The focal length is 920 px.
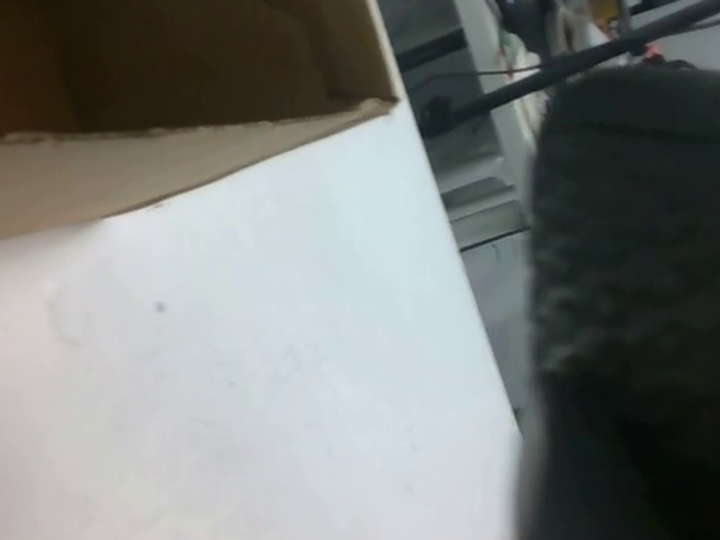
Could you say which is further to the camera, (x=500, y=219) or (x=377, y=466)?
(x=500, y=219)

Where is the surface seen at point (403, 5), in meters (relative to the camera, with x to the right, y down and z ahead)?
(0.059, -0.365, 1.265)

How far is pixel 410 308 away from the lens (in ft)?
1.957

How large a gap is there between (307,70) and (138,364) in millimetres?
131

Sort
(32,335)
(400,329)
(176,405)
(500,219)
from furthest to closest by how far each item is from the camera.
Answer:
(500,219), (400,329), (176,405), (32,335)

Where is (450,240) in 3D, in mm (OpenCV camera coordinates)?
(70, -23, 708)

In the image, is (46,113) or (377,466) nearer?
(46,113)

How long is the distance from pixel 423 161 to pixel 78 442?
0.434 metres

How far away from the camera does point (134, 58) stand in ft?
1.075

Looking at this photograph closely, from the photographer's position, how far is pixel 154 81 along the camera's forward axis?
12.81 inches

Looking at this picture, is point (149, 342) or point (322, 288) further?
point (322, 288)

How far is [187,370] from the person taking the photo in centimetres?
37.3

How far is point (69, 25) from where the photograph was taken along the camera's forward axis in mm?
339

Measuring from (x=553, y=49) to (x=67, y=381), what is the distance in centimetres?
114.5

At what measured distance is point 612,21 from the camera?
1674mm

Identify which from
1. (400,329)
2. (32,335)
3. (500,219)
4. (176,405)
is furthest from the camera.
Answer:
(500,219)

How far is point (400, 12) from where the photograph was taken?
1273 mm

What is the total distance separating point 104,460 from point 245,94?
5.31 inches

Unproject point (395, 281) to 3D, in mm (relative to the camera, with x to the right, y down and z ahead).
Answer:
(23, 7, 588)

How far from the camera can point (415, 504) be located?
1.729ft

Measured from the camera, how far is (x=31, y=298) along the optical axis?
1.018ft

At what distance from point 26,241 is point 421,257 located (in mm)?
359

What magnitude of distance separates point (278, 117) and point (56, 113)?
92mm
